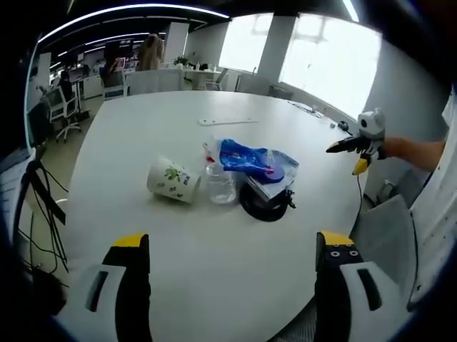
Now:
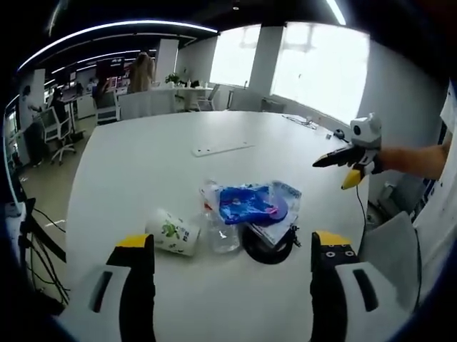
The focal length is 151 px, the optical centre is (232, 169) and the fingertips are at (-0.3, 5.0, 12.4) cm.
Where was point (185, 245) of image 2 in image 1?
[185, 189]
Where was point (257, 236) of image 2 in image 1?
[253, 189]
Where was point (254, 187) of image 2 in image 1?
[253, 148]
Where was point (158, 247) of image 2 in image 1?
[159, 193]
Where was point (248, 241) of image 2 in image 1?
[245, 196]
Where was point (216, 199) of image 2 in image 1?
[217, 148]
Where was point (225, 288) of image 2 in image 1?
[219, 237]
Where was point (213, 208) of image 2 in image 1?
[214, 158]
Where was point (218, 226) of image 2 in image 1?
[217, 174]
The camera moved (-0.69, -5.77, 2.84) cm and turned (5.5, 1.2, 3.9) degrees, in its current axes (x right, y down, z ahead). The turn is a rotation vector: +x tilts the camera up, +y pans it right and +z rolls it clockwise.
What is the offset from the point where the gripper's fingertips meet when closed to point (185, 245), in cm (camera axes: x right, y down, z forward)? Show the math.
Same point in image 1: (185, 189)
Lens distortion: too large to triangulate
Estimated depth ≈ 20.2 cm
Right of the camera ≈ -7.3 cm
Down from the camera ≈ 11.7 cm
From the fingertips = (right, down, depth) − fingertips = (-7.3, 11.7, 20.2) − (-0.3, 5.0, 12.4) = (-7.0, 6.7, 7.8) cm
If I closed now, would that point be between the fingertips? no
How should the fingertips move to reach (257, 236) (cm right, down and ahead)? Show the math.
Same point in image 1: (253, 189)
Lens distortion: too large to triangulate
Estimated depth ≈ 26.9 cm
Right of the camera ≈ 4.8 cm
Down from the camera ≈ 13.0 cm
From the fingertips = (right, down, depth) − fingertips = (4.8, 13.0, 26.9) − (-0.3, 5.0, 12.4) = (5.1, 8.0, 14.5) cm
If I closed now, would that point be between the fingertips? no
